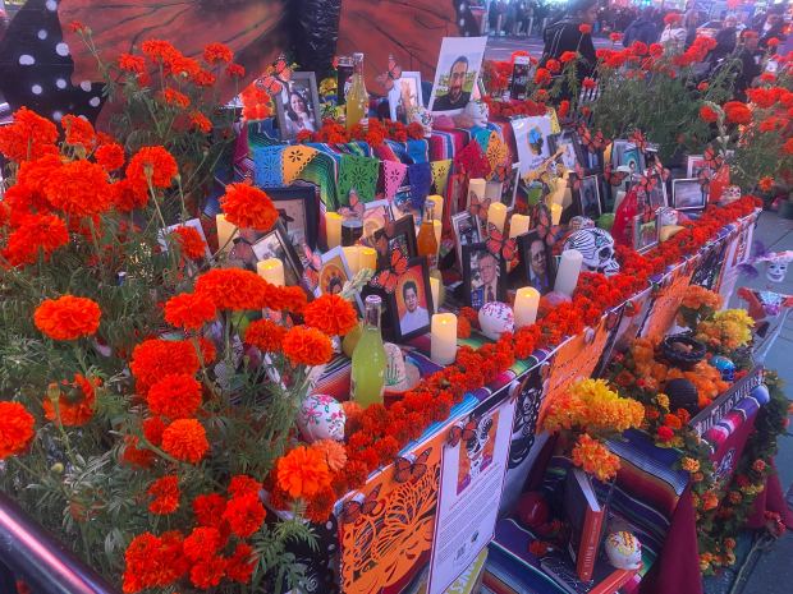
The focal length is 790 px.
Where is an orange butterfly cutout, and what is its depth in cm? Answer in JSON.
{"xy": [392, 272], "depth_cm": 177.9}
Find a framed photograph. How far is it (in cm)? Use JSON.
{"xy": [412, 302], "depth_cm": 189.0}
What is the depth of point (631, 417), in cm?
189.9
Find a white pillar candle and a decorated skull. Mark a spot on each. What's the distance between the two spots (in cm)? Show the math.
White pillar candle: at (444, 339), depth ≈ 183.2 cm
Decorated skull: at (594, 249), depth ≈ 228.1 cm
Offset in the image plane ≈ 51.3 cm
Depth offset = 228.1 − 183.2 = 44.9 cm
Straight-line distance = √(offset in the image plane² + depth offset²) = √(51.3² + 44.9²) = 68.2 cm
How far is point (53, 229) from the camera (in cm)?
121.7
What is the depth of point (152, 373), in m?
1.16
